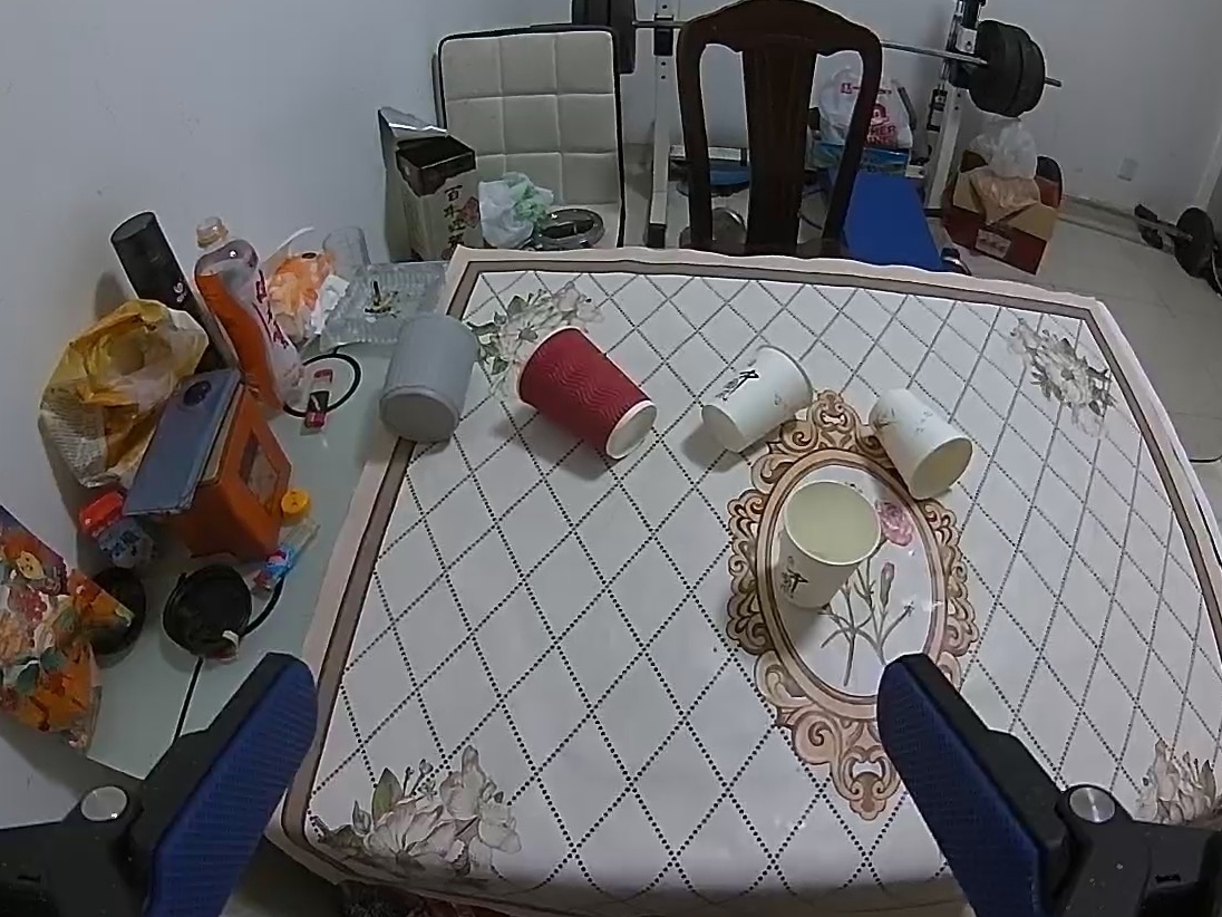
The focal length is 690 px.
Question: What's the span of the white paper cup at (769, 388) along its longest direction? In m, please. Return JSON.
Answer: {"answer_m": 0.101}

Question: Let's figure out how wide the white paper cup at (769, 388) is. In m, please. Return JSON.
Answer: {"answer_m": 0.059}

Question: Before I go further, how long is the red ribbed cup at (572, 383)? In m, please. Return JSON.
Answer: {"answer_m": 0.123}

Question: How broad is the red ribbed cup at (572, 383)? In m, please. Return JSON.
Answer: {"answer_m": 0.071}

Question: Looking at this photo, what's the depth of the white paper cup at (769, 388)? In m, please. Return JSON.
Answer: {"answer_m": 0.591}

